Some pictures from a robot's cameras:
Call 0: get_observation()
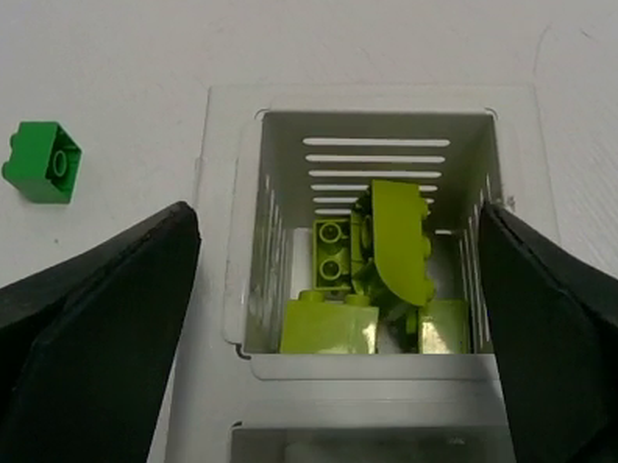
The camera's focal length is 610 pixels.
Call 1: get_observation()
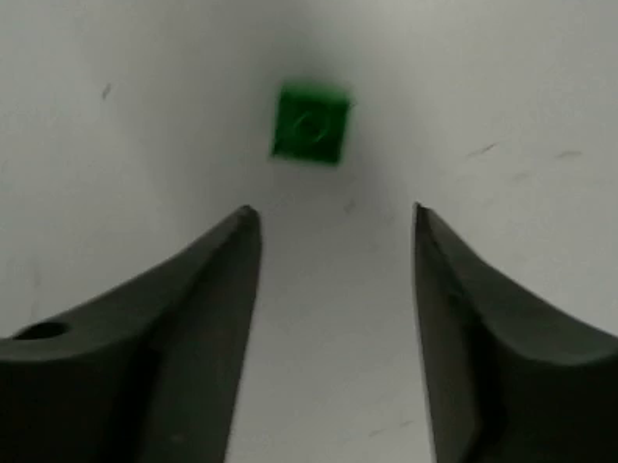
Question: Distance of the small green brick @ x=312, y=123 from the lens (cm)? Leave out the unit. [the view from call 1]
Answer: 26.8

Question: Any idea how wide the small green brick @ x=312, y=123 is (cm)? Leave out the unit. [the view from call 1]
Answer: 3.1

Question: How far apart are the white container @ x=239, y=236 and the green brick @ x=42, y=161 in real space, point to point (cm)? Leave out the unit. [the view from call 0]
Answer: 17.0

